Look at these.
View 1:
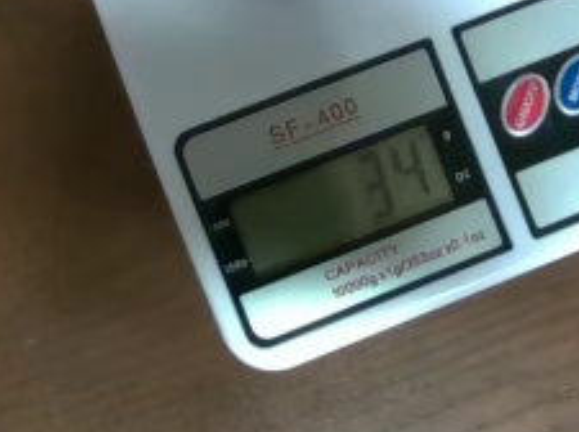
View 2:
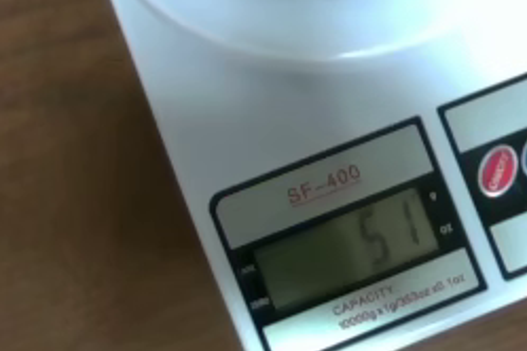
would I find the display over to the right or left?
right
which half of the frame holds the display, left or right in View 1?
right
